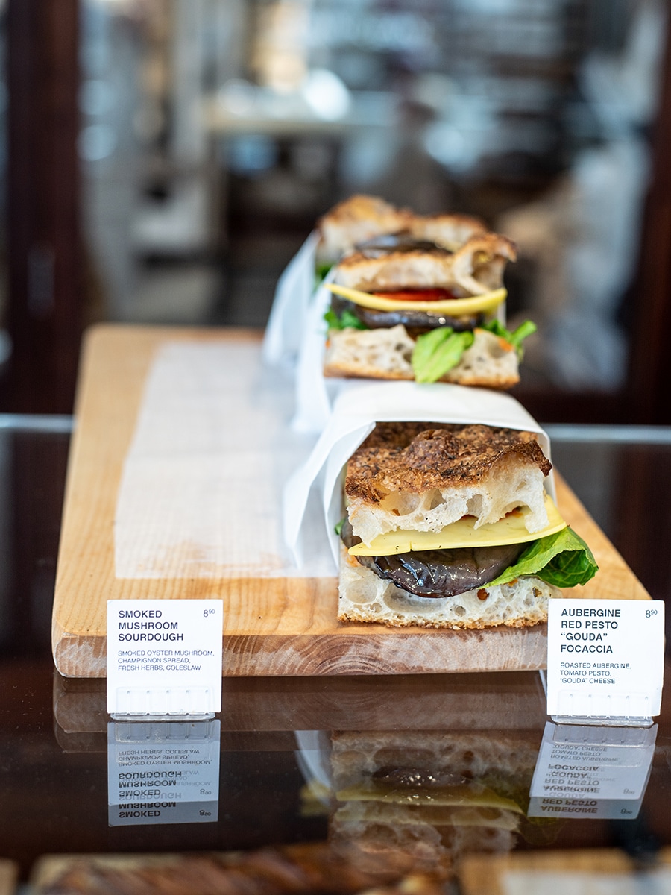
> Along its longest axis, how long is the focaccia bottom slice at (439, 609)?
I'd say 10.7 cm.
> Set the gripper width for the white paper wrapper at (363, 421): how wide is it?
That'd be about 12.9 cm.
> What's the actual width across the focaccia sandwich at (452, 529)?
Around 12.0 cm across.
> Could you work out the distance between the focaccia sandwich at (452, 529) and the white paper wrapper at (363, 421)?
It's about 9.8 cm.
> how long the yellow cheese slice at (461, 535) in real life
Probably 10.4 cm.
